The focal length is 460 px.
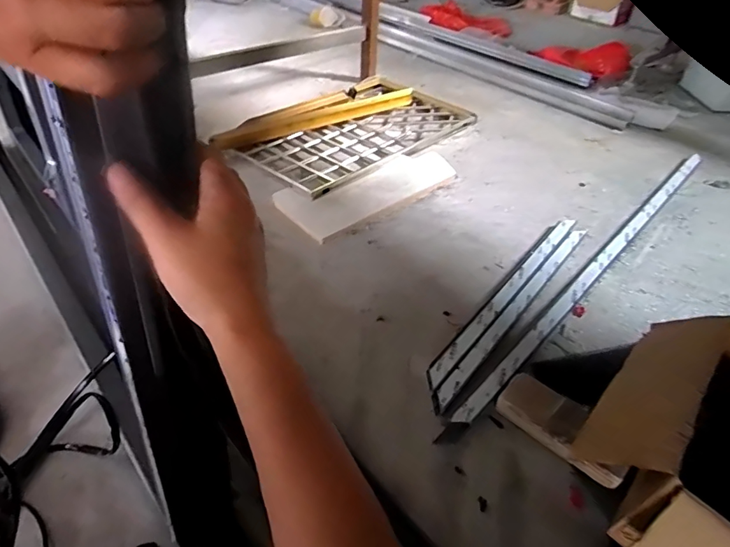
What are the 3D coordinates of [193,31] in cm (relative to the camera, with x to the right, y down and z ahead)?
(-88.3, -124.7, 238.9)

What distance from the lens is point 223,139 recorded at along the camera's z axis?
4.641 ft

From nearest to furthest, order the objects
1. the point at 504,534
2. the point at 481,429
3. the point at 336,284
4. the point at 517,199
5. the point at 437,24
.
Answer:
the point at 504,534 → the point at 481,429 → the point at 336,284 → the point at 517,199 → the point at 437,24

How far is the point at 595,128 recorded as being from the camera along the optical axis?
1.609 meters

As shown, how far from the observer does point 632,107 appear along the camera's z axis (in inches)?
65.69

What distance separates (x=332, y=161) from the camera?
136.3 cm

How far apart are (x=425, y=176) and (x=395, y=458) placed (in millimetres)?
832

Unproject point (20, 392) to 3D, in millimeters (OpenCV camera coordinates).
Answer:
(-586, 203, 789)

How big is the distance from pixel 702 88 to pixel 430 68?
109.2cm

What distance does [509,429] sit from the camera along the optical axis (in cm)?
75.9

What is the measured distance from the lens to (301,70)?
1980 millimetres

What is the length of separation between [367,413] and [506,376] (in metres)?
0.252

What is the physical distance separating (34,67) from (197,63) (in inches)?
54.18

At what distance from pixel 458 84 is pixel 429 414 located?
154.4 centimetres

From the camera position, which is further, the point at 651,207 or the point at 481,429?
the point at 651,207

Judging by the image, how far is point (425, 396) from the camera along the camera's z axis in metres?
0.792

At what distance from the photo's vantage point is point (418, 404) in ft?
2.572

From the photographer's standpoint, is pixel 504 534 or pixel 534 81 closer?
pixel 504 534

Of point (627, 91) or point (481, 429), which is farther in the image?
point (627, 91)

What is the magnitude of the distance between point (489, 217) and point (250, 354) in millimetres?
1038

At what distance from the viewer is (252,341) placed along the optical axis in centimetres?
26.0

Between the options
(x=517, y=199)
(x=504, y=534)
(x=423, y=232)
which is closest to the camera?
(x=504, y=534)

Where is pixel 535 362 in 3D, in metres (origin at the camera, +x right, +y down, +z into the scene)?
(0.319, 0.167, 0.870)
